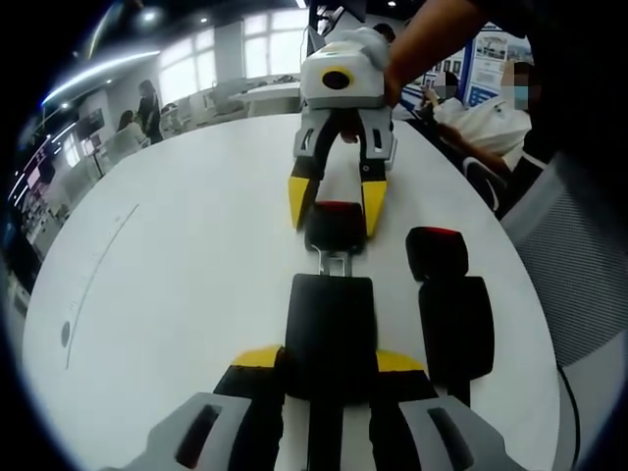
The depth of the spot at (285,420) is 94 millimetres.
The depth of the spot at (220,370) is 111 millimetres.
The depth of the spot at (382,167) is 169 millimetres.
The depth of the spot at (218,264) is 168 millimetres.
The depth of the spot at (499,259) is 177 millimetres.
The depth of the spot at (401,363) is 85 millimetres.
